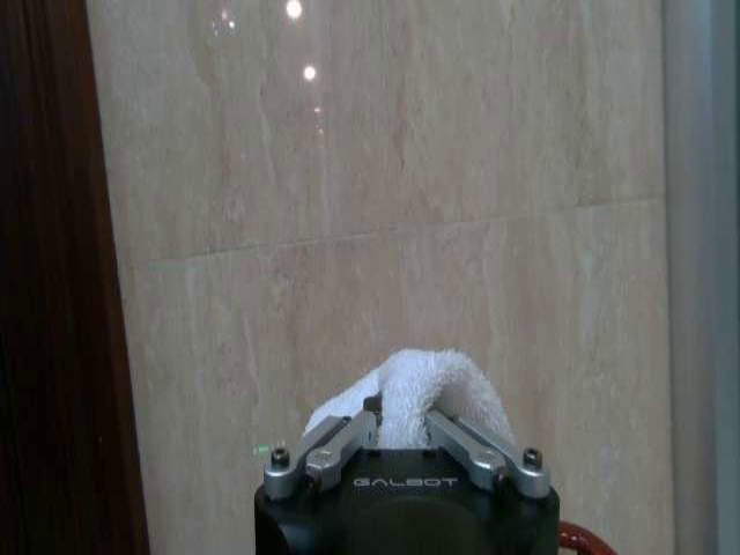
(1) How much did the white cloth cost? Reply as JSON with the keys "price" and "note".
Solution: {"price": null, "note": "The photo doesn't show what the cloth cost, so I can't tell."}
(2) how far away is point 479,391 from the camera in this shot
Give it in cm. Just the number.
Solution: 17.8
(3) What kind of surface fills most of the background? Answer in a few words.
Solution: Glossy beige, stone-look tiles
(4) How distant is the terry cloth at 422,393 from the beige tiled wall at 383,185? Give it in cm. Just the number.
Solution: 19.9
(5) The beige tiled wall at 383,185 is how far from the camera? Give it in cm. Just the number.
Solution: 33.6
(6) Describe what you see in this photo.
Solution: A black gripper with silver fingers, marked GALBOT, is holding a fluffy white cloth in front of shiny beige tiles. There is a dark brown strip along the left side and a grey strip along the right. A few bright light reflections show on the tiles near the top.
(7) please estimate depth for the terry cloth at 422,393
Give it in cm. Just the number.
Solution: 16.7
